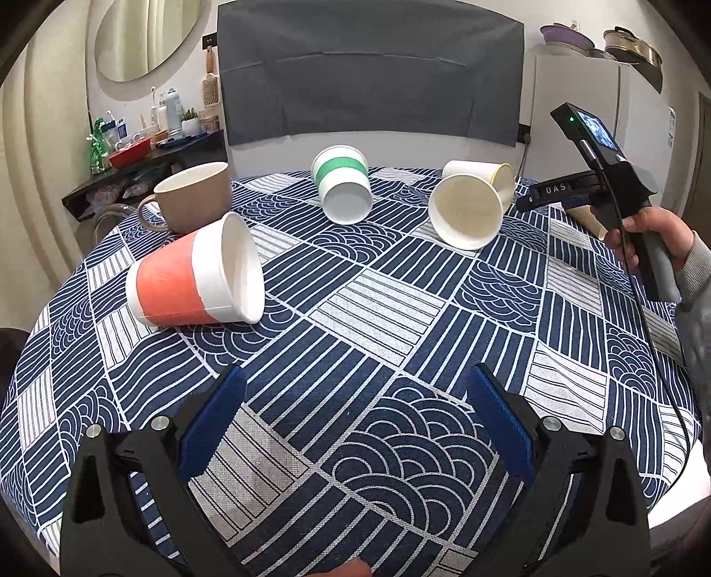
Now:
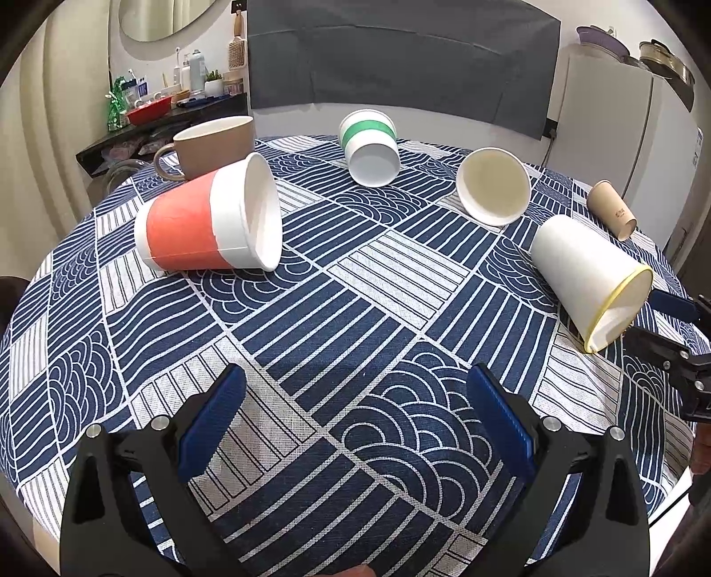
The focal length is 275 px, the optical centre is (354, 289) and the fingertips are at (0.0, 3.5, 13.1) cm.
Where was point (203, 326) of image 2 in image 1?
[199, 378]
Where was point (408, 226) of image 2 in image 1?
[384, 262]
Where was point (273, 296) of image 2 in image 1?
[261, 346]
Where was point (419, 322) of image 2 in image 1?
[397, 358]
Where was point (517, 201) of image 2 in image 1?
[490, 222]
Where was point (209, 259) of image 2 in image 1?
[198, 316]
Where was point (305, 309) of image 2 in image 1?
[291, 356]
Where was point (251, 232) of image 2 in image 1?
[233, 290]
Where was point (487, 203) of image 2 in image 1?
[460, 227]
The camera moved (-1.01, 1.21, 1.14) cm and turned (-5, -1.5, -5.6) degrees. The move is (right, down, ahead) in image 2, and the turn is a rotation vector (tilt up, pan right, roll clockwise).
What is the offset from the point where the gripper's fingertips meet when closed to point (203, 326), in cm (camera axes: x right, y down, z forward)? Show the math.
In image 1: (199, 378)
Lens distortion: too large to triangulate
Estimated depth ≈ 14.1 cm
Right of the camera ≈ -8.7 cm
Down from the camera ≈ 2.2 cm
From the fingertips = (right, down, depth) − fingertips = (-8.7, 2.2, 14.1) − (0.0, 3.5, 13.1) = (-8.7, -1.3, 1.0) cm
Would the fingertips close on that exact spot? no
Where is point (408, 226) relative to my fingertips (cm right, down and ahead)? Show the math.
In image 1: (384, 262)
Lens distortion: too large to triangulate
Estimated depth ≈ 22.5 cm
Right of the camera ≈ 4.6 cm
Down from the camera ≈ -5.4 cm
From the fingertips = (right, down, depth) − fingertips = (4.6, -5.4, 22.5) − (0.0, 3.5, 13.1) = (4.6, -8.9, 9.4) cm
Would the fingertips close on that exact spot? no
